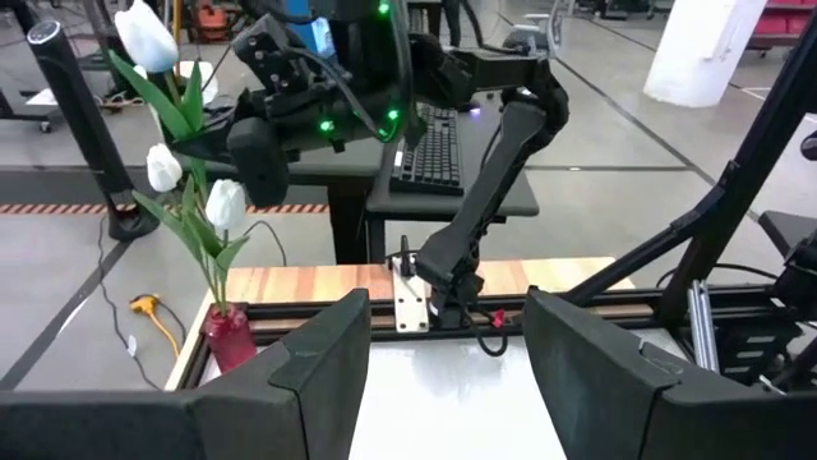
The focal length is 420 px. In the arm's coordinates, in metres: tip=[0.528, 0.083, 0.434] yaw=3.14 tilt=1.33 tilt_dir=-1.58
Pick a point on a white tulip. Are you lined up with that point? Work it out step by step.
White tulip: pixel (162, 164)
Going straight down, the gripper lands: below the picture
Gap right in the picture ≈ -0.266 m
Gap up in the picture ≈ 0.310 m
Picture right, in the arm's axes = (cos(yaw), sin(yaw)) = (cos(3.14), sin(3.14)) = (-1.000, 0.002)
Picture up, in the arm's axes = (-sin(yaw), cos(yaw)) = (-0.002, -1.000)
Move = gap right × picture right + gap up × picture up = -0.266 × (-1.000, 0.002) + 0.310 × (-0.002, -1.000) = (0.265, -0.311) m
Target = tip + move = (0.528, 0.083) + (0.265, -0.311) = (0.793, -0.228) m
Length of the move = √(0.265² + (-0.311)²) = 0.409 m
Lined up (within 0.02 m)? 0.409 ≥ 0.02, so no
